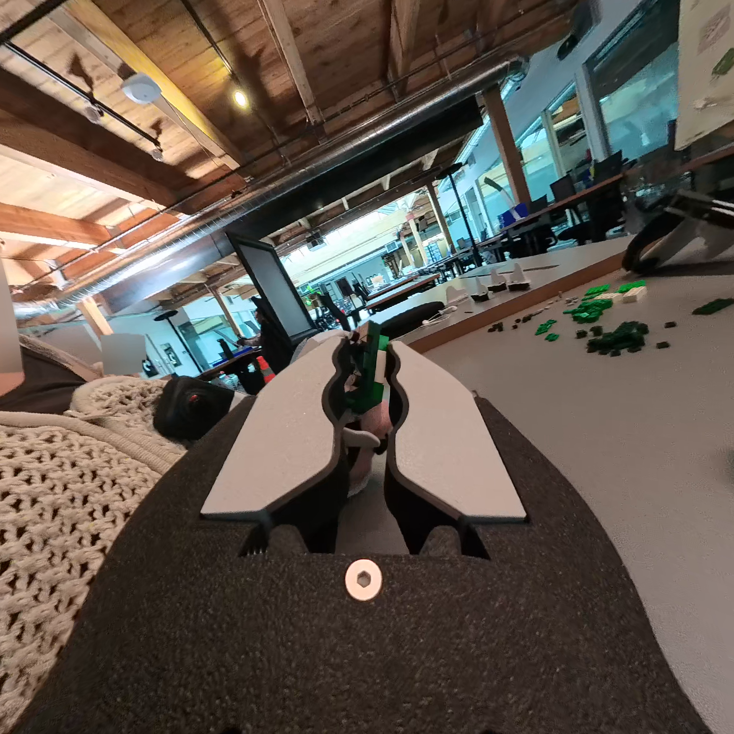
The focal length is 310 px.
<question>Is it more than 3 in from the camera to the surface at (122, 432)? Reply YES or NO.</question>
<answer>YES.</answer>
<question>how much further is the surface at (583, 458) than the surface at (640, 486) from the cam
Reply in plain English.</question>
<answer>The depth gap between the surface at (640, 486) and the farther surface at (583, 458) is 1.4 in.</answer>
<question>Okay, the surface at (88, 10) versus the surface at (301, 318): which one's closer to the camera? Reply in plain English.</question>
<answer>Between the surface at (301, 318) and the surface at (88, 10), the nearer to the camera turns out to be the surface at (301, 318).</answer>
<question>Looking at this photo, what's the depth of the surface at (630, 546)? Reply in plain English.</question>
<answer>The distance between the lens and the surface at (630, 546) is 6.1 in.</answer>
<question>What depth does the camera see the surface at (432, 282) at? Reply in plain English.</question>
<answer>The distance from the camera to the surface at (432, 282) comes out to 122.2 in.</answer>
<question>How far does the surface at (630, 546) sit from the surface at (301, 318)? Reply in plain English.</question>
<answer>Between the surface at (301, 318) and the surface at (630, 546), the distance is 34.6 in.</answer>
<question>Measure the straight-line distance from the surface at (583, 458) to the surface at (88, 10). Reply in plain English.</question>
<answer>Measured point to point, the surface at (583, 458) and the surface at (88, 10) are 146.6 in apart.</answer>
